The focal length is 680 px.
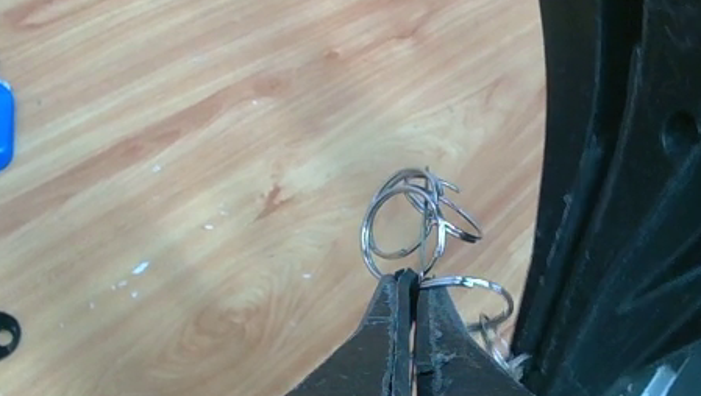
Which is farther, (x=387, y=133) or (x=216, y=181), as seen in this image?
(x=387, y=133)

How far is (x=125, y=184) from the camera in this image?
343 mm

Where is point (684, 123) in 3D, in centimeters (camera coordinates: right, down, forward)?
(6.7, -1.5, 12.9)

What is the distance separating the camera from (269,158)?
0.374 metres

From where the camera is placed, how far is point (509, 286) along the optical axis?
38.1cm

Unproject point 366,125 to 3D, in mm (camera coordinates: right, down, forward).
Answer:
(10, -43, 405)

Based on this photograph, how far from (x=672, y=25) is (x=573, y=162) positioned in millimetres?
39

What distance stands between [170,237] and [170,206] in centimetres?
1.7

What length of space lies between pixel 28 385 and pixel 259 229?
12.3 cm

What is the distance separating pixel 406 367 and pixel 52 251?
265 mm

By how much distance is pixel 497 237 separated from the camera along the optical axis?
394mm

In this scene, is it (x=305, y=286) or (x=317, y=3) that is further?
(x=317, y=3)

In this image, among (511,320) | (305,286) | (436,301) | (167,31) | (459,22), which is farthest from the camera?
(459,22)

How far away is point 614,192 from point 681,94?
0.026 metres

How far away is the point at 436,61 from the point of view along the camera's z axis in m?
0.447

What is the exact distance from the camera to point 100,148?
0.349 meters

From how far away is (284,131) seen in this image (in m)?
0.385

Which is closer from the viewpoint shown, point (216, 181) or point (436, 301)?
point (436, 301)

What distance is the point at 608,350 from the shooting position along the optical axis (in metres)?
0.153

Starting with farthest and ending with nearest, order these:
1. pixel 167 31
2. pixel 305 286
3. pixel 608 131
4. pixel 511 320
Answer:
1. pixel 167 31
2. pixel 511 320
3. pixel 305 286
4. pixel 608 131

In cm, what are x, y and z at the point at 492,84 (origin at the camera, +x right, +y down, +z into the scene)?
(9.7, -7.7, 45.2)

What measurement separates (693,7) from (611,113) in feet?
0.105

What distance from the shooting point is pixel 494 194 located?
409 millimetres
